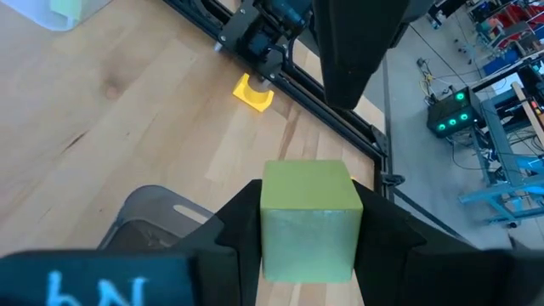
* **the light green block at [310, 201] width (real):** 1.2 in
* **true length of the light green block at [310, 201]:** 1.7 in
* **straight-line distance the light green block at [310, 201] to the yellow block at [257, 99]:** 16.0 in
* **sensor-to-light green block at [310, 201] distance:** 3.4 in
